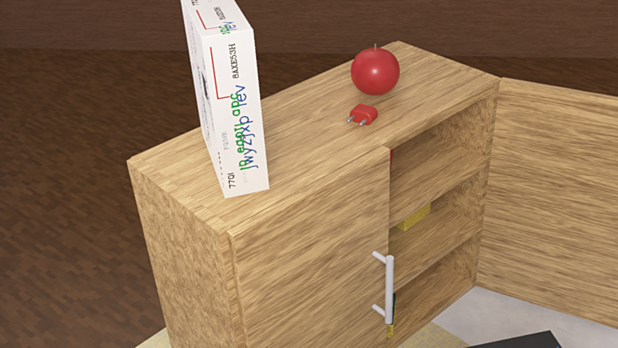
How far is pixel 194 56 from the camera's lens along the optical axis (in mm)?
814

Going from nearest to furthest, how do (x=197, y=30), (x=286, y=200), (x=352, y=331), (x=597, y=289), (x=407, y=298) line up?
(x=197, y=30)
(x=286, y=200)
(x=352, y=331)
(x=597, y=289)
(x=407, y=298)

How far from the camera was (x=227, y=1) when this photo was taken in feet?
2.545

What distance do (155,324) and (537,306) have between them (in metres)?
1.592

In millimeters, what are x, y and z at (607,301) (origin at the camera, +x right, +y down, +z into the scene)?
(500, 213, 1135)

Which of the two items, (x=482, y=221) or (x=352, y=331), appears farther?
(x=482, y=221)

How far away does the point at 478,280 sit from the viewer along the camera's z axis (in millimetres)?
1248

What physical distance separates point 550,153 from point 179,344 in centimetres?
64.3

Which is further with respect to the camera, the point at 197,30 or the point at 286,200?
the point at 286,200

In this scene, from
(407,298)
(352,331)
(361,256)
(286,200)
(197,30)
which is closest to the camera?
(197,30)

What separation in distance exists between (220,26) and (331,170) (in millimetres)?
234

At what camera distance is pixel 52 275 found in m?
2.688

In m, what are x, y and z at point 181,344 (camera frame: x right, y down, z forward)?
(-0.196, 0.262, 1.041)

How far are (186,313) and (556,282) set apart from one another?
0.633 metres

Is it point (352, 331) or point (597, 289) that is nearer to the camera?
point (352, 331)

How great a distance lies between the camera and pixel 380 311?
999 mm

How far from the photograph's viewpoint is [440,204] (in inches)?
48.19

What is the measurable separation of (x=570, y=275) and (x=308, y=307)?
504 mm

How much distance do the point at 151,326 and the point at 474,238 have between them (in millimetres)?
1571

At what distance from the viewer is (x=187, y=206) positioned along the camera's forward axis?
797mm

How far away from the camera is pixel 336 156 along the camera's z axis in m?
0.871

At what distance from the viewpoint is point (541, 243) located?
1138 mm

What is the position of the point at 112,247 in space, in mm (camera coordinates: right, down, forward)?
(-814, 305, 2814)
